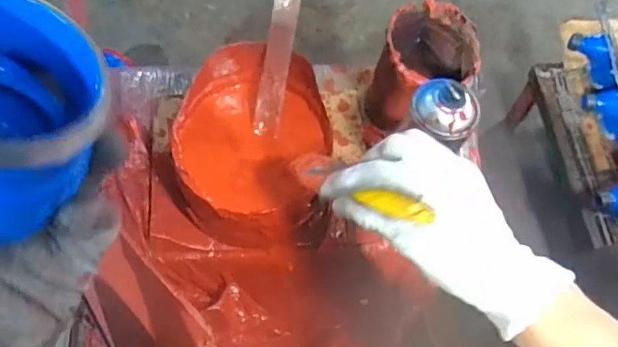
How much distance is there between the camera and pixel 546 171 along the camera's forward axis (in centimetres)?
93.7

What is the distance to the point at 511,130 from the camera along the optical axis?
0.992 metres

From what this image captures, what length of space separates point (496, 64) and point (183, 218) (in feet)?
2.349

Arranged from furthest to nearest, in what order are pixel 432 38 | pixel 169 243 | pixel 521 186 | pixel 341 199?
pixel 521 186 → pixel 432 38 → pixel 169 243 → pixel 341 199

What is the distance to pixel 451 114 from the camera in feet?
1.658

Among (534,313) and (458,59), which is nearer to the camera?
(534,313)

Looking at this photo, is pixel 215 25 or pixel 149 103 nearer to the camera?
pixel 149 103

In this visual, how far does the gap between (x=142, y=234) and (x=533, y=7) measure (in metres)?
0.909

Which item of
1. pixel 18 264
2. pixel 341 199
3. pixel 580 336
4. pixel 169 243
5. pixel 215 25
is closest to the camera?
pixel 18 264

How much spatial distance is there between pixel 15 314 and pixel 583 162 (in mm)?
789

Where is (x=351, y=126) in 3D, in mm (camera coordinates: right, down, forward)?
(51, -57, 672)

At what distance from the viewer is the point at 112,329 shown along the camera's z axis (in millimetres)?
727

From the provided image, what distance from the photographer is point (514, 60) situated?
1058 mm

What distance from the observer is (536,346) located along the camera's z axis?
1.123 ft

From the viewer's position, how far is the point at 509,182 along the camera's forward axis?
3.101ft

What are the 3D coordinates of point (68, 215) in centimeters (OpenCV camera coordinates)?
(-9.4, 1.6, 21.1)

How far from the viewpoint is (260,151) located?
553 mm

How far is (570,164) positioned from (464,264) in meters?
0.533

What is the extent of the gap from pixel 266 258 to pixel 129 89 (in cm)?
26.8

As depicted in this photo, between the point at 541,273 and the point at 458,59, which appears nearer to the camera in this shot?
the point at 541,273

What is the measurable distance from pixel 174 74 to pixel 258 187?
0.797ft

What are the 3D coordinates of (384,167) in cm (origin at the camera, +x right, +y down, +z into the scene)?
(5.2, -0.4, 38.4)

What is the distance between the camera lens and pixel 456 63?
0.644 meters
